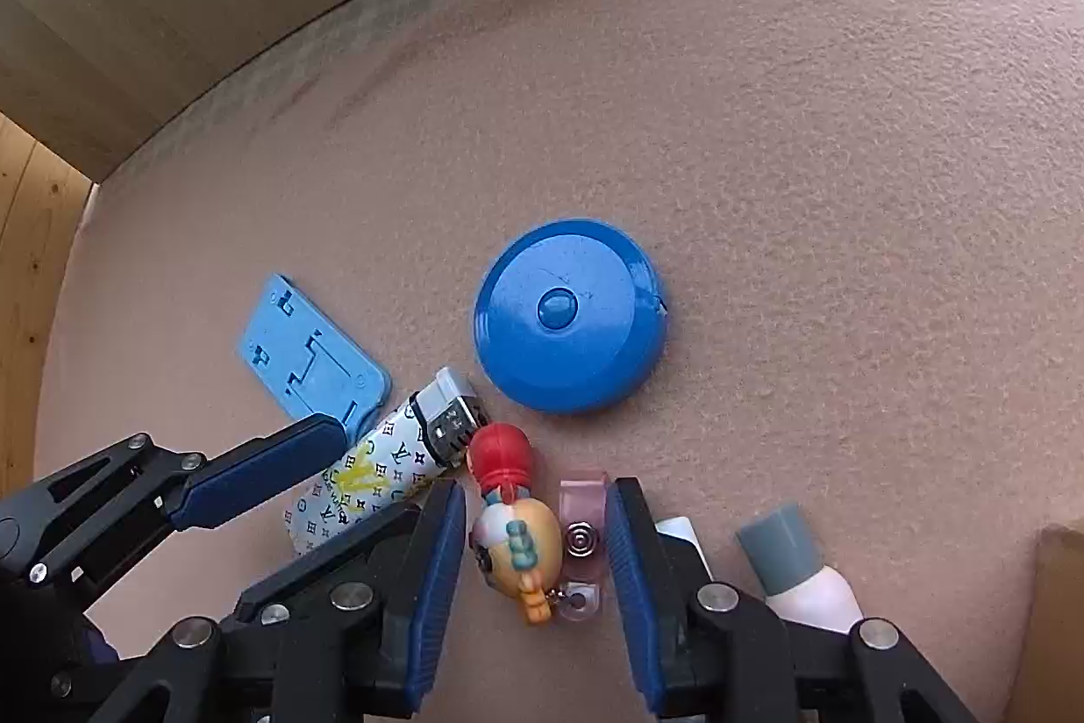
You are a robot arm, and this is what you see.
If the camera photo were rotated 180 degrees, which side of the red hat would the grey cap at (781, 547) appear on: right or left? left
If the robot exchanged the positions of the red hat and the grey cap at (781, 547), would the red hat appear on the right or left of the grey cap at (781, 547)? right
